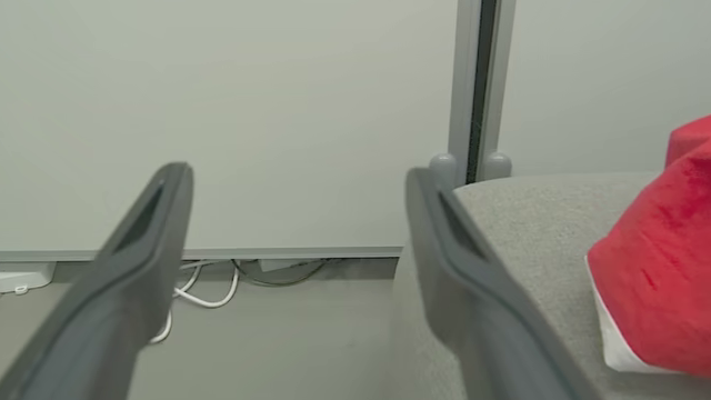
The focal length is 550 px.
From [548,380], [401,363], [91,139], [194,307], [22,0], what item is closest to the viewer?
[548,380]

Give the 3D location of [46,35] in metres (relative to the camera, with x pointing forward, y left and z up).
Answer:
(0.695, 0.428, 0.227)

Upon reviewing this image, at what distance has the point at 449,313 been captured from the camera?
85 mm

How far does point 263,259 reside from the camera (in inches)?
37.13

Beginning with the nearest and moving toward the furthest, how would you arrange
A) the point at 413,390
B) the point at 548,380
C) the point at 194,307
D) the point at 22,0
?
1. the point at 548,380
2. the point at 413,390
3. the point at 22,0
4. the point at 194,307

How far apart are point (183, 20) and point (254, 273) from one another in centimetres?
45.1

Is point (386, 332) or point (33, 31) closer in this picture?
point (33, 31)

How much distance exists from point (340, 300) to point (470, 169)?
11.50 inches

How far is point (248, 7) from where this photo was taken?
2.266ft

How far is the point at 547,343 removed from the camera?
73 millimetres

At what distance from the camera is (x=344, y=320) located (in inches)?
33.54

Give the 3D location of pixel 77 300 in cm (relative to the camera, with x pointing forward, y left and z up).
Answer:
(7.3, 3.9, -1.4)

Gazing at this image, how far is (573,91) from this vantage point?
0.76 meters

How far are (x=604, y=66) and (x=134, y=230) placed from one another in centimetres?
77.8

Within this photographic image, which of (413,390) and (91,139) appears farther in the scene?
(91,139)

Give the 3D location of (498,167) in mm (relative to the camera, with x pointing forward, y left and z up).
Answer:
(813, -205, 48)

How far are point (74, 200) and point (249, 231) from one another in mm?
281

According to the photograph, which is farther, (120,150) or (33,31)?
(120,150)

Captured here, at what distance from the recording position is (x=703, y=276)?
26.2cm

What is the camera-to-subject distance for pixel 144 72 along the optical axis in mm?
727

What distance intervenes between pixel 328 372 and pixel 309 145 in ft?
1.05

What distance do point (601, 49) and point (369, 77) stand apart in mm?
309

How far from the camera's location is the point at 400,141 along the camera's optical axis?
79.5 centimetres
